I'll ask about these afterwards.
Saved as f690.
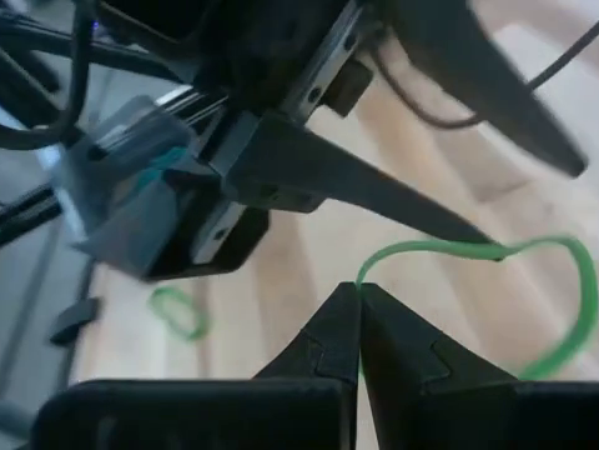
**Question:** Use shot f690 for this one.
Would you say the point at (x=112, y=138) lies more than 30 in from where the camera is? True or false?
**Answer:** false

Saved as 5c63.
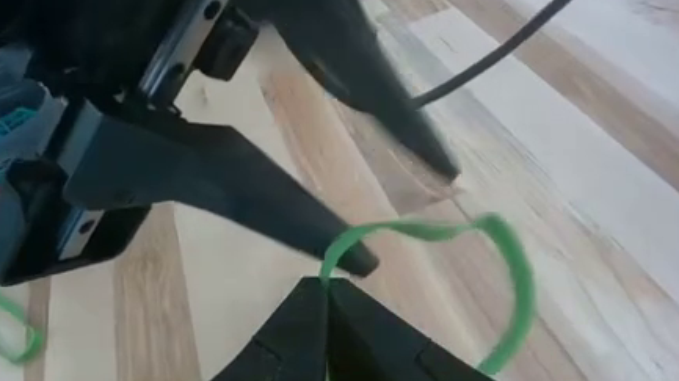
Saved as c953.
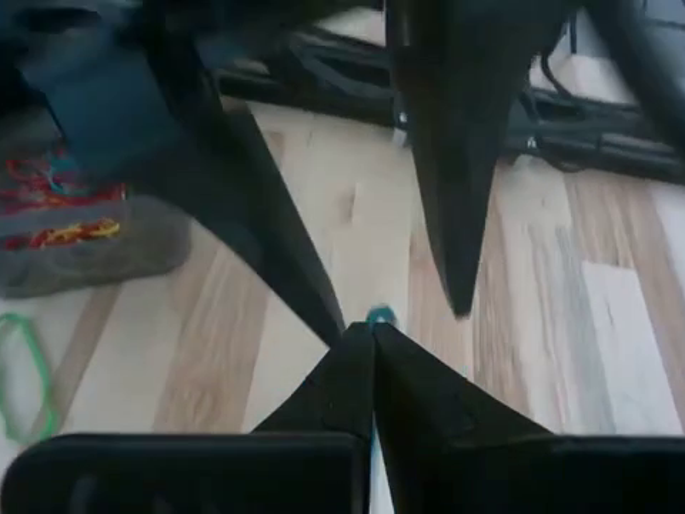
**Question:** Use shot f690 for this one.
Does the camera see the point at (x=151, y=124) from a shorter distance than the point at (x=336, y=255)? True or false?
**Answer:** false

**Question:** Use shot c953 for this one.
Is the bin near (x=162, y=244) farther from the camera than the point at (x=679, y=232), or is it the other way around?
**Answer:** the point at (x=679, y=232)

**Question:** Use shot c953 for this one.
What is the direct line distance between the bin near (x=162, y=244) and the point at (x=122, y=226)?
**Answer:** around 1.2 in

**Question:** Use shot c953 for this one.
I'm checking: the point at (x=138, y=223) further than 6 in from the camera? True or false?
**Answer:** true

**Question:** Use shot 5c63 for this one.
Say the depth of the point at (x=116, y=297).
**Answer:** around 11.6 in

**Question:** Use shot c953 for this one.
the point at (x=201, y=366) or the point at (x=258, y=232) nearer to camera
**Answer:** the point at (x=258, y=232)

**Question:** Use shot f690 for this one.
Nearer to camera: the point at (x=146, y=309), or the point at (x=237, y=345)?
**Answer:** the point at (x=237, y=345)

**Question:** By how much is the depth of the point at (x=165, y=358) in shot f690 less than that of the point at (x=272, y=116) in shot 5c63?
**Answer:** 2.4 in

